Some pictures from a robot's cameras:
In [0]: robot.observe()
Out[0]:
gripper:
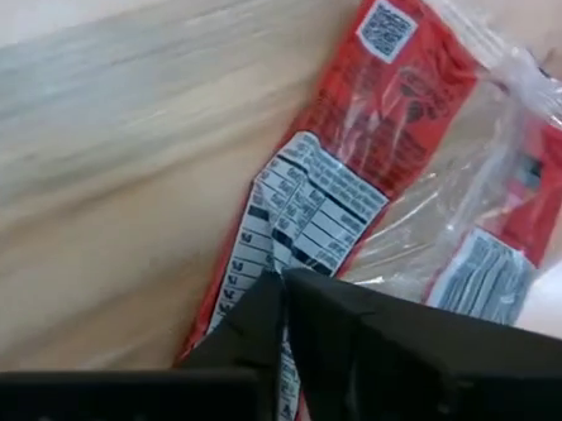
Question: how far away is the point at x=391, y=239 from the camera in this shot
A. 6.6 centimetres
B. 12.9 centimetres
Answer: B

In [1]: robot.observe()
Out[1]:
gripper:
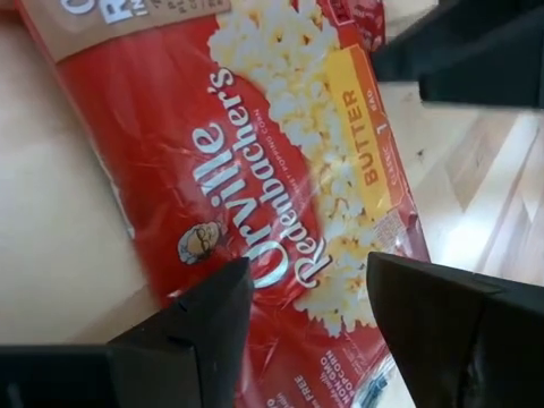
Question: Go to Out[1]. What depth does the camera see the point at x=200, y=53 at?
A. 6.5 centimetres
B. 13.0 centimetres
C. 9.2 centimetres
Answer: C

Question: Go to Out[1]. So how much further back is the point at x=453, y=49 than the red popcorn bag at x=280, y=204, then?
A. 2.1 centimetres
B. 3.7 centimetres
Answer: B

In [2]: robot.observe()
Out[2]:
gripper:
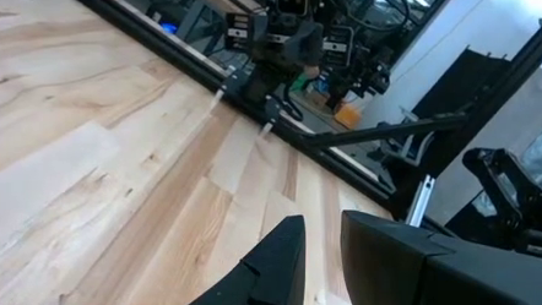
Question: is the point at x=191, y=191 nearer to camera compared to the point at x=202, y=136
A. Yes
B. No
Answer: A

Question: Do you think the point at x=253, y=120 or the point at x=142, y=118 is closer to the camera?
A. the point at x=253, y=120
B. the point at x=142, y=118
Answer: B

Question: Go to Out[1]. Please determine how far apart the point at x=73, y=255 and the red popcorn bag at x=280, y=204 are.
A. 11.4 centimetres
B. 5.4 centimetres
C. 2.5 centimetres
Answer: B

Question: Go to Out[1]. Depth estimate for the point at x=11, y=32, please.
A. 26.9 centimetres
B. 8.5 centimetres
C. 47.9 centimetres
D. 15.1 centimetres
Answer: B

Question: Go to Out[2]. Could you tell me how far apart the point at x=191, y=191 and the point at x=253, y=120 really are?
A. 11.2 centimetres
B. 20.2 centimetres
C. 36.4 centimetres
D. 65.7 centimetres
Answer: C

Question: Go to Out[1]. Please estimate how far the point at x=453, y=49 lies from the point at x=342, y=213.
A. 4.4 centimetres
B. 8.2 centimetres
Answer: B

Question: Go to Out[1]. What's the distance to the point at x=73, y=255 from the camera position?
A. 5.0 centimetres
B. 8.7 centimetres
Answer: B

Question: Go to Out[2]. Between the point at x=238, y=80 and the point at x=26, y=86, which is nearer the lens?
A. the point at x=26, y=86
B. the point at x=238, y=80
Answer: A

